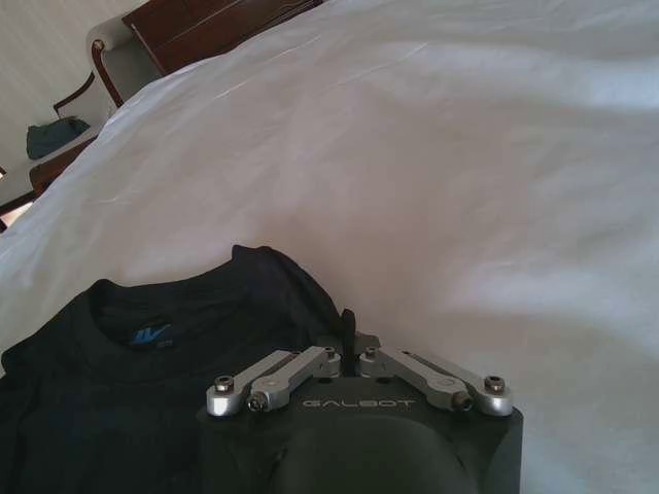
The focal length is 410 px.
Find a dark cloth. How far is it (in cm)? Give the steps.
Pixel: (46, 138)
Opposite edges: (26, 146), (80, 119)
Span in pixels = sqrt((80 - 26)**2 + (146 - 119)**2) = 60 px
Real span ~ 43.6 cm
Distance from the camera = focal length * real span / span in pixels = 410 * 43.6 / 60 = 297.9 cm
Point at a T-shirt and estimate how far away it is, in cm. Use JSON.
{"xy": [104, 390], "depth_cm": 27.8}
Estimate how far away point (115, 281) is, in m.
0.381
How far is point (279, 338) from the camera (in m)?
0.250
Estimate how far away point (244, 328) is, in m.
0.268
